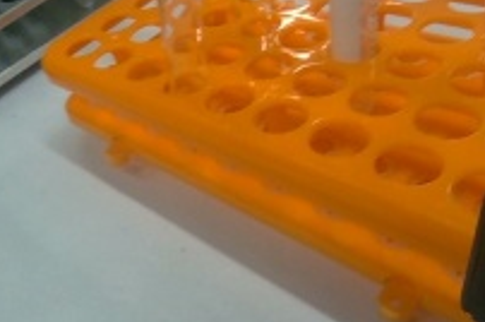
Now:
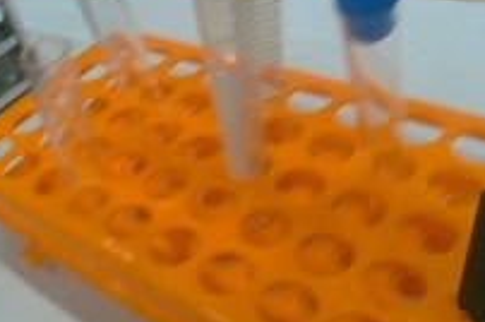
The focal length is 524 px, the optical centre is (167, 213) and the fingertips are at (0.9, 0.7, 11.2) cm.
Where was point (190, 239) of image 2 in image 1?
[297, 111]
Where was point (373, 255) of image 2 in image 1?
out of view
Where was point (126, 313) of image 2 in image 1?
[217, 203]
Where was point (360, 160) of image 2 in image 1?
[484, 41]
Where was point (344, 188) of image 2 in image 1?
[464, 65]
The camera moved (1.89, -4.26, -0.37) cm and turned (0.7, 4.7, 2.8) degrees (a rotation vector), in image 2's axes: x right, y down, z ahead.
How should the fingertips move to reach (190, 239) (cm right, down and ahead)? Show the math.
Match in image 1: (297, 111)
Lens distortion: small
Corrected for the turn = (297, 111) rotated by (-0.7, -4.7, -2.8) degrees = (247, 114)
Disparity in y = 114 - 239 = -125 px
Pixels from centre = 114 - 213 = -99 px
Depth = (focal length * move down - pixels from centre * move ahead) / disparity = (524 * (-4.26) - (-99) * (-0.37)) / (-125) = (-2232.24 - 36.63) / (-125) = -2268.87 / (-125) = 18.2 cm
Right of the camera = (x - centre x) * depth / focal length = (190 - 167) * 18.2 / 524 = 0.8 cm
Down from the camera = (y - centre y) * depth / focal length = (239 - 213) * 18.2 / 524 = 0.9 cm
Offset = (right, down, depth) - fingertips = (0.8, 0.9, 18.2) - (0.9, 0.7, 11.2) = (-0.1, 0.2, 7.0) cm
Between the fingers? no
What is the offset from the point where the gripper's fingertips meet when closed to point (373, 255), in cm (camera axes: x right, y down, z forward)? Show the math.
Match in image 1: out of view, so can't triangulate
Depth ~ 16.1 cm
Right of the camera = (x - centre x) * depth / focal length = (373 - 167) * 16.1 / 524 = 6.3 cm
Down from the camera = (y - centre y) * depth / focal length = (255 - 213) * 16.1 / 524 = 1.3 cm
Offset = (right, down, depth) - fingertips = (6.3, 1.3, 16.1) - (0.9, 0.7, 11.2) = (5.4, 0.6, 4.9) cm
Between the fingers? no
